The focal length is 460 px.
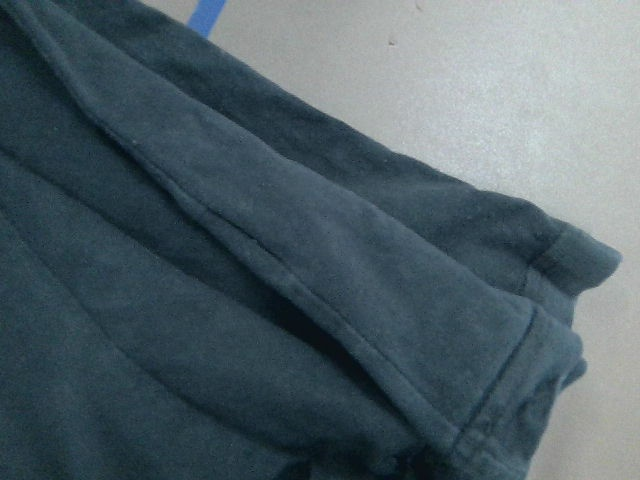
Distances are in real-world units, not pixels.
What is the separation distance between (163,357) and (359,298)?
6.4 centimetres

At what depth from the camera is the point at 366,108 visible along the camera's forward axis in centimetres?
18.8

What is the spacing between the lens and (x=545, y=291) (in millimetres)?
179

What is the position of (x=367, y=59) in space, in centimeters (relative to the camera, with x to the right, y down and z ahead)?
(1.9, -7.4, 19.1)

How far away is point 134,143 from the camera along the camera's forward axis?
154 millimetres

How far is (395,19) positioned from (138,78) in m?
0.107

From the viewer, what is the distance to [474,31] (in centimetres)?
19.8

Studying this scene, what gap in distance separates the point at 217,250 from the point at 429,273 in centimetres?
7.1

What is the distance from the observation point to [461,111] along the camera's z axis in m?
0.192

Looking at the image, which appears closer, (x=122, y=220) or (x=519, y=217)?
(x=122, y=220)

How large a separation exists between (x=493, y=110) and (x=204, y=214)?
5.01 inches

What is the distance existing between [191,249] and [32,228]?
0.051 m

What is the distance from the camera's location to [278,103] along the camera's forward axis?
0.178 meters

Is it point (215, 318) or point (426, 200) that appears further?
point (426, 200)

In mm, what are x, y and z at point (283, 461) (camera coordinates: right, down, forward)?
(-12, 73, 152)

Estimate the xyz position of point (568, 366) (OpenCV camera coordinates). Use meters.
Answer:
(0.082, 0.043, 0.153)

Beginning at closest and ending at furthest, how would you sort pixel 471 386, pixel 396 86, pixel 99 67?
pixel 471 386 → pixel 99 67 → pixel 396 86

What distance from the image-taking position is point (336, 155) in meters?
0.179

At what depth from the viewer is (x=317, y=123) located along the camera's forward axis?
0.178 m

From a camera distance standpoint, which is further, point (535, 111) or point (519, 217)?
point (535, 111)

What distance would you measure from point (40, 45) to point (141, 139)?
0.047 metres

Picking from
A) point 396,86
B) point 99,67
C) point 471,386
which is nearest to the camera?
point 471,386

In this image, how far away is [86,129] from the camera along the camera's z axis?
0.522 feet
